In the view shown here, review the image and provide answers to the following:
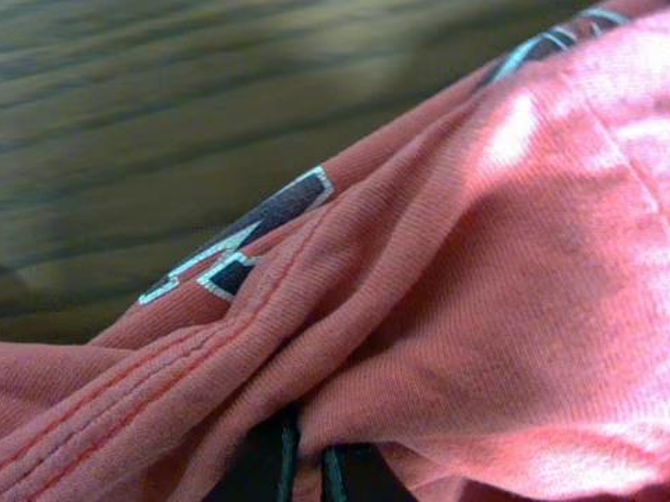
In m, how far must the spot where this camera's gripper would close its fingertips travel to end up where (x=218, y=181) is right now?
0.053

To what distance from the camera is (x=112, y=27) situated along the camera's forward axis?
3.69 inches

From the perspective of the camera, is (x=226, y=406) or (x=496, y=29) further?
(x=496, y=29)

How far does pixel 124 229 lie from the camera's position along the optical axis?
0.314 feet

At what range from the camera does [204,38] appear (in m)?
0.097

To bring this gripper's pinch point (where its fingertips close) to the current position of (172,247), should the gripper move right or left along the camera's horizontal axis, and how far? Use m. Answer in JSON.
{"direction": "left", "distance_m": 0.029}

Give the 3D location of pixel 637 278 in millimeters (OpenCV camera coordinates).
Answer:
(46, 4, 71)

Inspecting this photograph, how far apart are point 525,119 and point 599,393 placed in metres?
0.045

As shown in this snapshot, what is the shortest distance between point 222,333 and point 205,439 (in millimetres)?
18

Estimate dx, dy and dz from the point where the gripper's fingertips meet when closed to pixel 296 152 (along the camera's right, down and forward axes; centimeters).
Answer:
(-0.2, -5.6, 0.6)

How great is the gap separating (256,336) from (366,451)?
25mm

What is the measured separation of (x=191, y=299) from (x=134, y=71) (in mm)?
51

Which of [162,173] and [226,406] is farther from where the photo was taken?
[162,173]

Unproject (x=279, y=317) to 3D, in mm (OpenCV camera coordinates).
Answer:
(-9, 11, 75)

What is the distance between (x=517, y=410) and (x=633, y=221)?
35 millimetres

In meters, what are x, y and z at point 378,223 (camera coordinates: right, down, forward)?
(0.007, -0.005, 0.080)

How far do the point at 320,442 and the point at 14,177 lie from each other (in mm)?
83

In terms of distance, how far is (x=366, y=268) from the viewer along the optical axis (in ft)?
0.258

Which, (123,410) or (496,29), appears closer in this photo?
(123,410)

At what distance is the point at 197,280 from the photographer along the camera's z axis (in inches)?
3.36

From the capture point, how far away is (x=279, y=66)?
9.9 centimetres

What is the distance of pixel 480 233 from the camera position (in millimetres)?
75

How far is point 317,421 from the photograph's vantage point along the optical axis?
69 millimetres

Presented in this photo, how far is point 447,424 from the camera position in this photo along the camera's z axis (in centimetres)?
6.9
